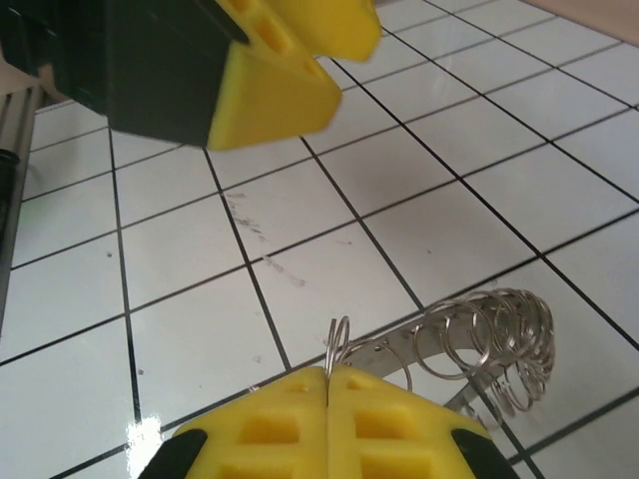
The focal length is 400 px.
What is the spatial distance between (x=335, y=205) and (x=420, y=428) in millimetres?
293

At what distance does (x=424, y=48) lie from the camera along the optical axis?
1.692 ft

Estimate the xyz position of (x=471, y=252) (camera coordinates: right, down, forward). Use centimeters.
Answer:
(11.6, 0.7, 29.9)

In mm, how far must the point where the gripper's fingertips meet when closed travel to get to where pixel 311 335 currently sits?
182

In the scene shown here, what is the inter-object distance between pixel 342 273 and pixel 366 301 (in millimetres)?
31

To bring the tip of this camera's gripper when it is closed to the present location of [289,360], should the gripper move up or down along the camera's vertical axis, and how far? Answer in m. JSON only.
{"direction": "down", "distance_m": 0.044}

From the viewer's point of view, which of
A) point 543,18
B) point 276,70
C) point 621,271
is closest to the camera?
point 276,70

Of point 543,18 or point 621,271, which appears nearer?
point 621,271

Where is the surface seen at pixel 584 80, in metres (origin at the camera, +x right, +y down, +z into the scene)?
(0.288, -0.178, 0.424)

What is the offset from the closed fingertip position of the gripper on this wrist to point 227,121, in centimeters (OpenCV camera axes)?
(-2.7, -6.8, 1.4)

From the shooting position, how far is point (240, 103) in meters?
0.10

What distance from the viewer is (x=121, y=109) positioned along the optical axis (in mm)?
111

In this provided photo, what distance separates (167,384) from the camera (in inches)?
10.33

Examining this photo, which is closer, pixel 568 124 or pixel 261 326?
pixel 261 326

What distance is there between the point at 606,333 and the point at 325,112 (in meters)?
0.24

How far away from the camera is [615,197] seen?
31.5 cm

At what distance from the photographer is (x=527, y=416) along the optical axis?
0.22 metres

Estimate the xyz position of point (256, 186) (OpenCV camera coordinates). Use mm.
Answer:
(-61, -56, 381)

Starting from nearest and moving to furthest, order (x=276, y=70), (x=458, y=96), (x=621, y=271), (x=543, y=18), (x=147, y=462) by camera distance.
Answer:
(x=276, y=70), (x=147, y=462), (x=621, y=271), (x=458, y=96), (x=543, y=18)

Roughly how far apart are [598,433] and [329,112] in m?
0.23

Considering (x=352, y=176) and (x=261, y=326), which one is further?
(x=352, y=176)

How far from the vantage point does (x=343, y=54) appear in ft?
0.54

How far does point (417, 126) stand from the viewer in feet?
1.34

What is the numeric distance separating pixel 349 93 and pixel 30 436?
43.3 centimetres

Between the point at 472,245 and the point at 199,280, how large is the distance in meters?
0.22

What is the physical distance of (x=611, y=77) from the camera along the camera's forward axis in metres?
0.42

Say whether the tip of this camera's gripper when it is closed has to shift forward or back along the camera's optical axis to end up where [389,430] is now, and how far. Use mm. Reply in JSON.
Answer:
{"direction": "back", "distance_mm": 21}
